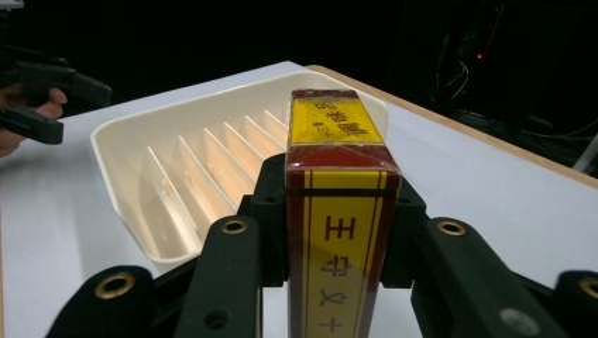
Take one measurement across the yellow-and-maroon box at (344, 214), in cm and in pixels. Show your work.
Actual size ≈ 2.5 cm
Edge pixels: (287, 214), (392, 214)
Apparent size = 392 − 287 = 105 px
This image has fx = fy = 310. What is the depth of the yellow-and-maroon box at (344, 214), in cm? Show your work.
Depth = focal length × actual size / apparent size = 310 × 2.5 / 105 = 7.4 cm
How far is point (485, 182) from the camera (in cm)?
33.3
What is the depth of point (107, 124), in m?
0.26
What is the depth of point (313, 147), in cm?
7.5
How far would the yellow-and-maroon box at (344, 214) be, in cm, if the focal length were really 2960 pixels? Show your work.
Depth = focal length × actual size / apparent size = 2960 × 2.5 / 105 = 70.5 cm
